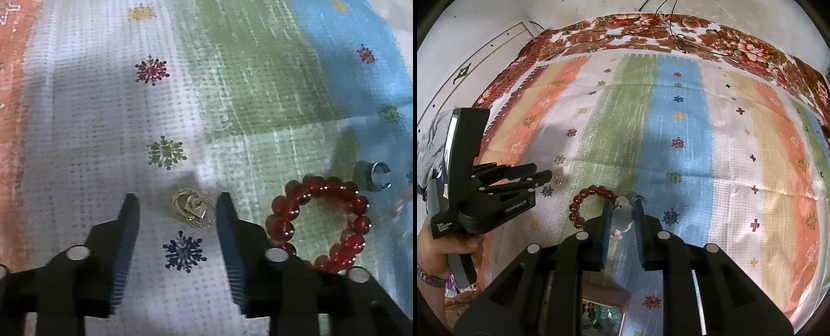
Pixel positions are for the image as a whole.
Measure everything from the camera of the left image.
- nearest pick (the cloth at pixel 90,89, the spot at pixel 361,325): The spot at pixel 361,325.
- depth of the spot at pixel 112,285: 71 mm.
- the spot at pixel 188,213 to the spot at pixel 258,254 depth separation: 66 mm.
- the spot at pixel 124,323 z-depth: 128 mm.
- measured depth of the spot at pixel 207,258: 147 mm.
